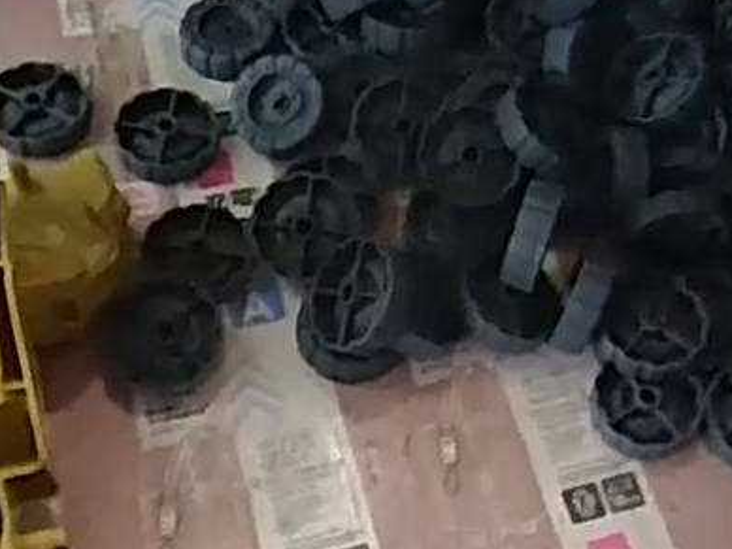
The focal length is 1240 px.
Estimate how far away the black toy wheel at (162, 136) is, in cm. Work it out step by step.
Opposite edges: (113, 133), (224, 133)
Actual size ≈ 4.2 cm
Apparent size = 224 - 113 = 111 px
Distance from the camera = focal length * actual size / apparent size = 1240 * 4.2 / 111 = 46.9 cm
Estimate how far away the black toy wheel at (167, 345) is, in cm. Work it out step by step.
Opposite edges: (158, 280), (158, 410)
Actual size ≈ 4.4 cm
Apparent size = 410 - 280 = 130 px
Distance from the camera = focal length * actual size / apparent size = 1240 * 4.4 / 130 = 42.0 cm
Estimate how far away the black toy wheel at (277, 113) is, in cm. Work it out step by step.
Opposite edges: (277, 53), (277, 160)
Actual size ≈ 4.1 cm
Apparent size = 160 - 53 = 107 px
Distance from the camera = focal length * actual size / apparent size = 1240 * 4.1 / 107 = 47.5 cm
